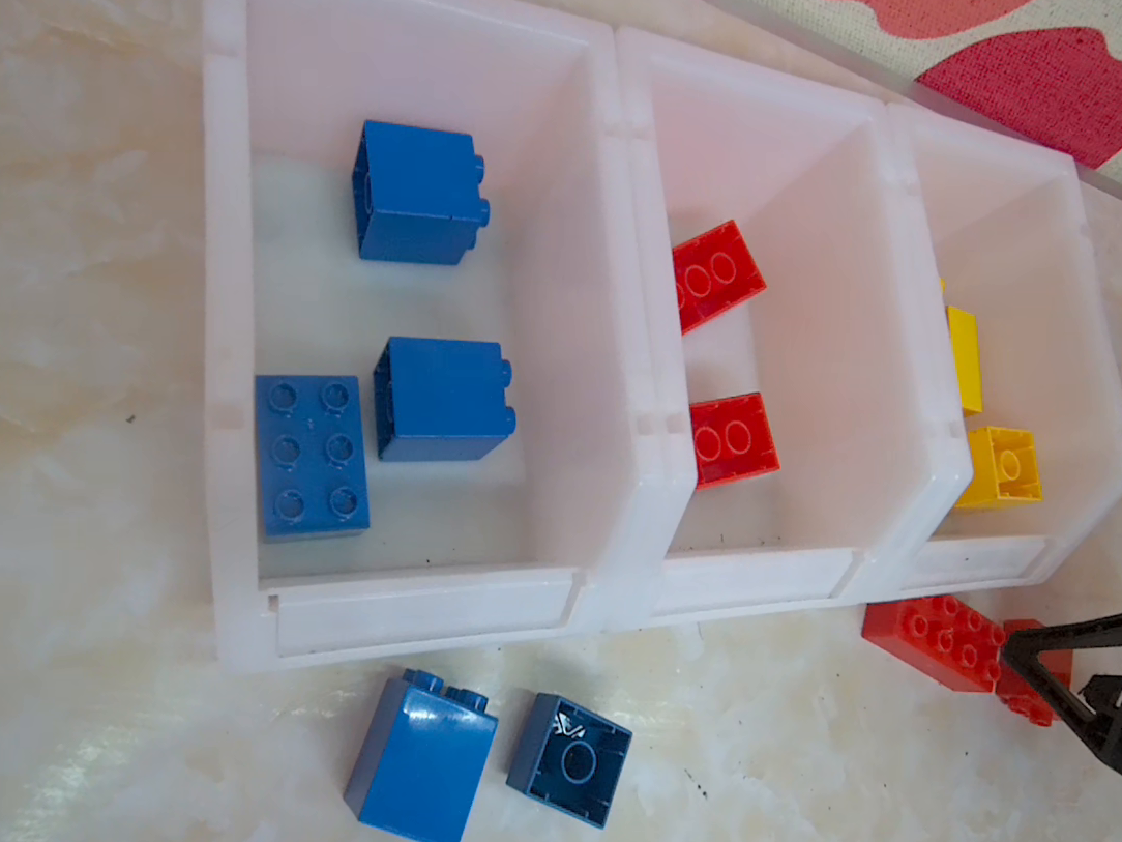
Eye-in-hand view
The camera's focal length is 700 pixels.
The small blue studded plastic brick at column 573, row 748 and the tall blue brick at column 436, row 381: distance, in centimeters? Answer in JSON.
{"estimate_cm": 12.6}

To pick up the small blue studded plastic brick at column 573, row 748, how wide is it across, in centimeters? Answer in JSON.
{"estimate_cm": 3.7}

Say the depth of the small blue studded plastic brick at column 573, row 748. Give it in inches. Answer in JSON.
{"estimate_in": 9.5}

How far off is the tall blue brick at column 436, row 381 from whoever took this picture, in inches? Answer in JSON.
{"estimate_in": 8.8}

